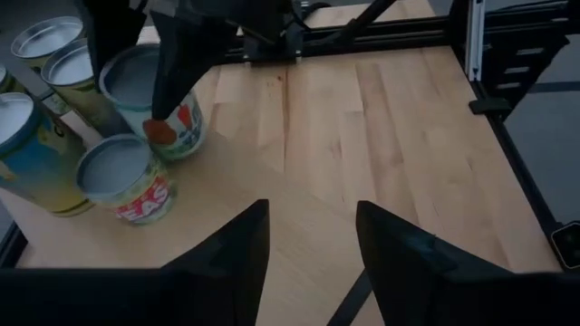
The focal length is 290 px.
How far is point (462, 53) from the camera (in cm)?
55.4
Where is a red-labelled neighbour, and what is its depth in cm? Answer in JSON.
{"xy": [128, 179], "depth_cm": 22.8}
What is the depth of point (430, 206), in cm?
40.2
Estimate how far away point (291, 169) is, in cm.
45.9
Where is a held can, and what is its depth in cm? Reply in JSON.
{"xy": [161, 132], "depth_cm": 23.7}
